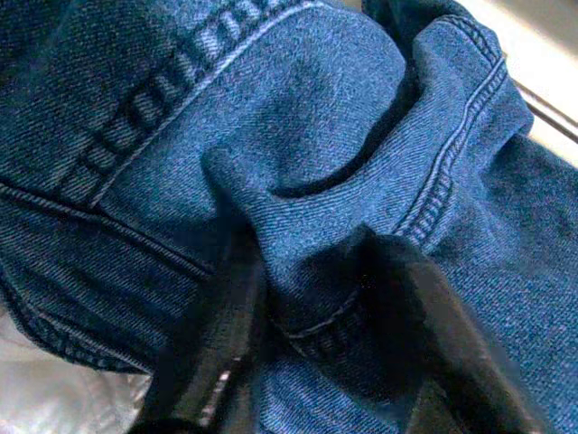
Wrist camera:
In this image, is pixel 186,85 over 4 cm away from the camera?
yes
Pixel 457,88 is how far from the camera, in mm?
132 mm
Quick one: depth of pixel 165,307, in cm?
9.6 cm
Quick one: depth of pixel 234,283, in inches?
2.8 in
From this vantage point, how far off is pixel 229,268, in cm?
7.7 cm
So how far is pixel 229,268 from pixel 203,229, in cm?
2.0 cm
